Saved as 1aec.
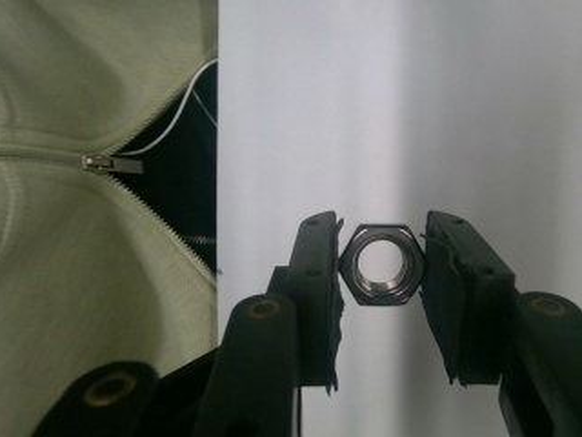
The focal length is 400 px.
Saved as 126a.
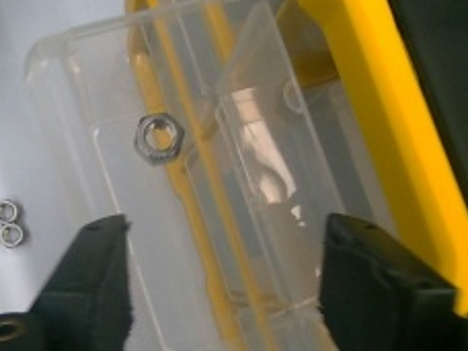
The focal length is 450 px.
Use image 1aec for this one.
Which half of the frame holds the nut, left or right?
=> right
